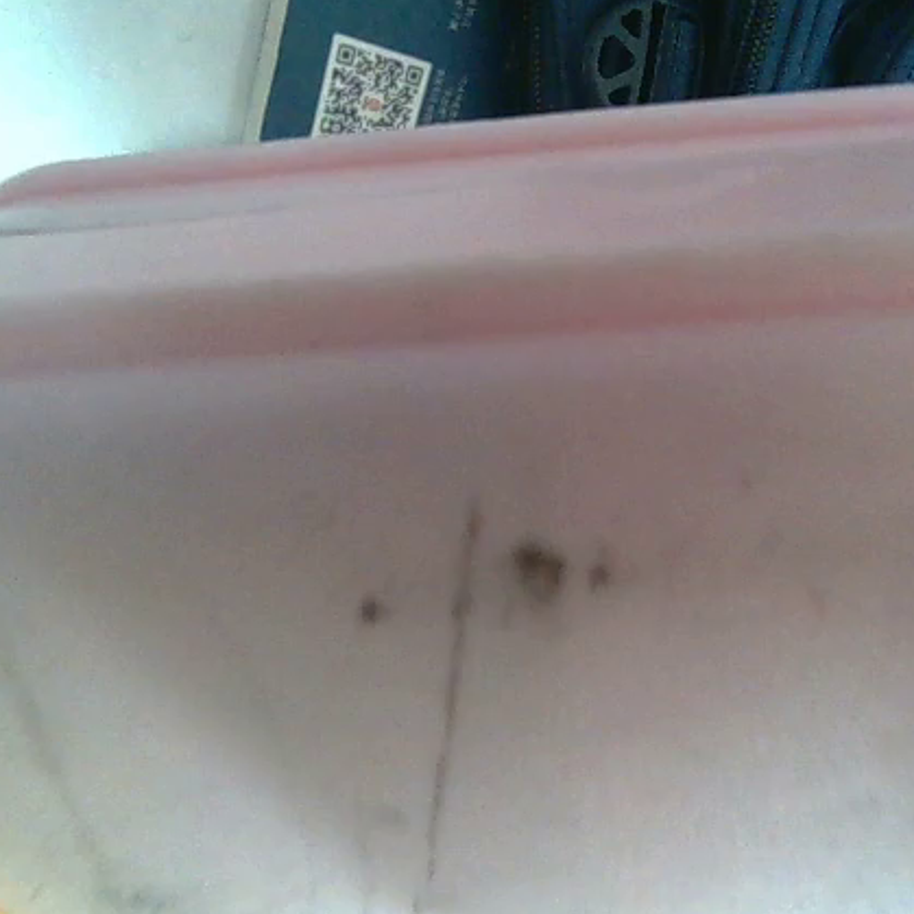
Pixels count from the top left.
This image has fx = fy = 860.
the navy booklet vert. offset from the gripper's centerline, wrist cam - up: 7.2 centimetres
the navy booklet forward distance from tips along the gripper's pointing direction - 13.6 centimetres
side offset from the fingertips to the navy booklet - left: 3.0 centimetres
